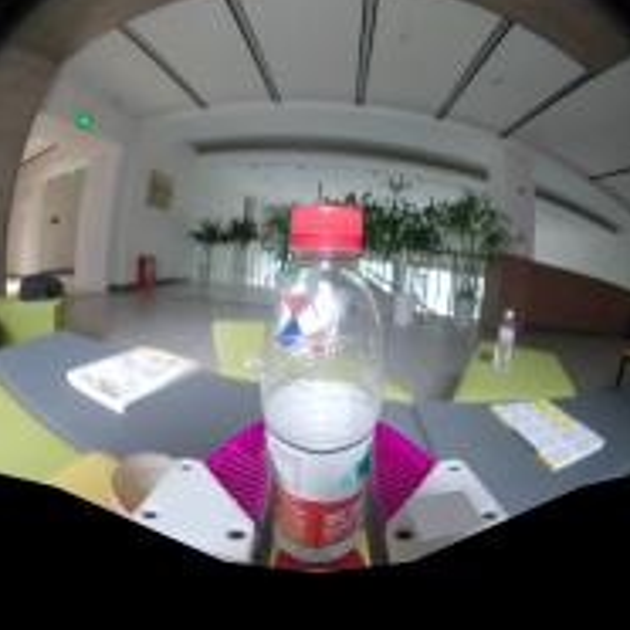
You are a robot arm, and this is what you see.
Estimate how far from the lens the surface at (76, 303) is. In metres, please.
Approximately 3.069 metres.
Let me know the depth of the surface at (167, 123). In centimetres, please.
Maybe 392.2 centimetres.
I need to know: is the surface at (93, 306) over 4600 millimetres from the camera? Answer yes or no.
No.
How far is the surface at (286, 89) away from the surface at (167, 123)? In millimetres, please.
Approximately 2356 millimetres.
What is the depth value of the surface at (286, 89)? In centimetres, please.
319.6 centimetres from the camera.
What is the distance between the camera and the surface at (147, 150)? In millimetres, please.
4109 millimetres, roughly.
